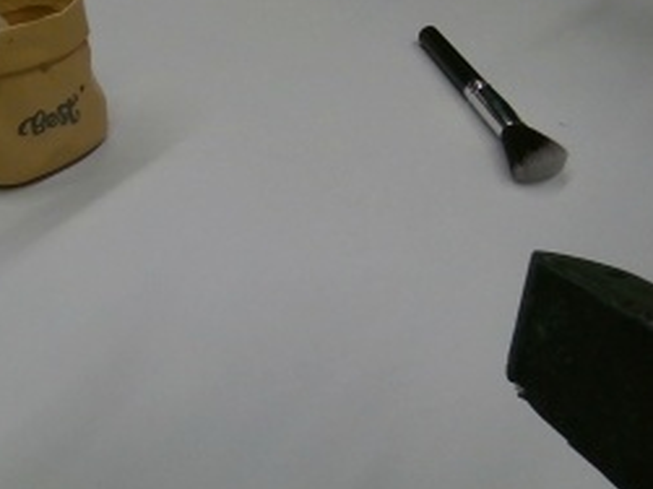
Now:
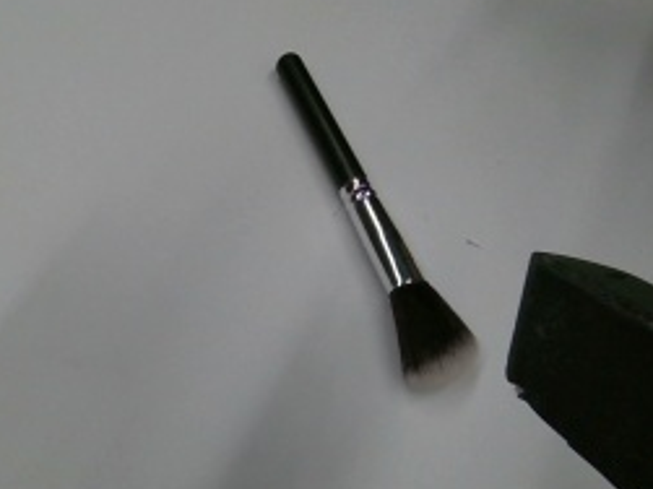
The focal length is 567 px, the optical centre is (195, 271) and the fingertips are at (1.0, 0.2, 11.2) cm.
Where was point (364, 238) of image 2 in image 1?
[482, 111]
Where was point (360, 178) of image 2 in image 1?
[479, 79]
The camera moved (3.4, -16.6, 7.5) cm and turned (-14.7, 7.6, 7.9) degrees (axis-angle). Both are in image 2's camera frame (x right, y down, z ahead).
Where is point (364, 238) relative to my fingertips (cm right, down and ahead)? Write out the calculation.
Match in image 1: (482, 111)
Lens distortion: small
Without the rotation = (482, 111) rotated by (14.7, -7.6, -7.9) degrees = (385, -84)
Disparity in y = -84 − 238 = -322 px
Pixels from centre = -84 − 271 = -355 px
Depth = (focal length × move down − pixels from centre × move ahead) / disparity = (567 × (-16.6) − (-355) × 7.5) / (-322) = (-9412.2 − (-2662.5)) / (-322) = -6749.7 / (-322) = 21.0 cm
Right of the camera = (x − centre x) × depth / focal length = (364 − 195) × 21.0 / 567 = 6.3 cm
Down from the camera = (y − centre y) × depth / focal length = (238 − 271) × 21.0 / 567 = -1.2 cm
From the fingertips = (right, down, depth) − fingertips = (6.3, -1.2, 21.0) − (1.0, 0.2, 11.2) = (5.3, -1.4, 9.8) cm
Is that point where the fingertips would close? no
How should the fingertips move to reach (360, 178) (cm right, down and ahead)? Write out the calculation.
Match in image 1: (479, 79)
Lens distortion: small
Without the rotation = (479, 79) rotated by (14.7, -7.6, -7.9) degrees = (381, -123)
Disparity in y = -123 − 178 = -301 px
Pixels from centre = -123 − 271 = -394 px
Depth = (focal length × move down − pixels from centre × move ahead) / disparity = (567 × (-16.6) − (-394) × 7.5) / (-301) = (-9412.2 − (-2955)) / (-301) = -6457.2 / (-301) = 21.5 cm
Right of the camera = (x − centre x) × depth / focal length = (360 − 195) × 21.5 / 567 = 6.3 cm
Down from the camera = (y − centre y) × depth / focal length = (178 − 271) × 21.5 / 567 = -3.5 cm
From the fingertips = (right, down, depth) − fingertips = (6.3, -3.5, 21.5) − (1.0, 0.2, 11.2) = (5.3, -3.7, 10.3) cm
Is that point where the fingertips would close? no
